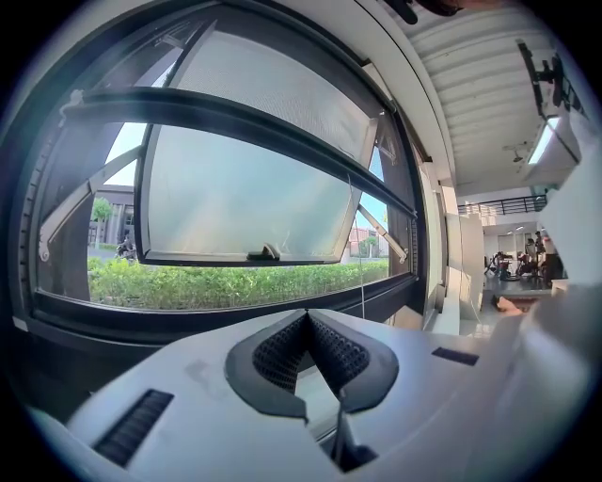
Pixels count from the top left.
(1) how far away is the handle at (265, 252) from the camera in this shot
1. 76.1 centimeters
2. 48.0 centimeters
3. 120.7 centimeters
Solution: 2
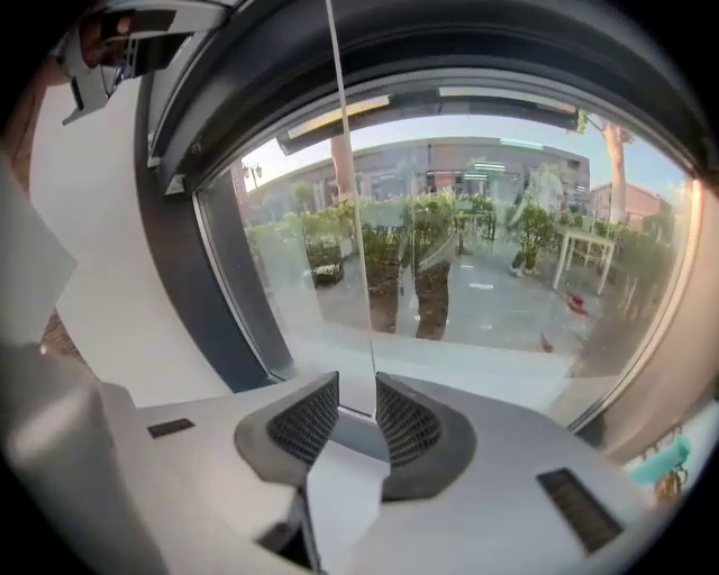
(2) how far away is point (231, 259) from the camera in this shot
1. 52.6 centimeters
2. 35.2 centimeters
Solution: 2
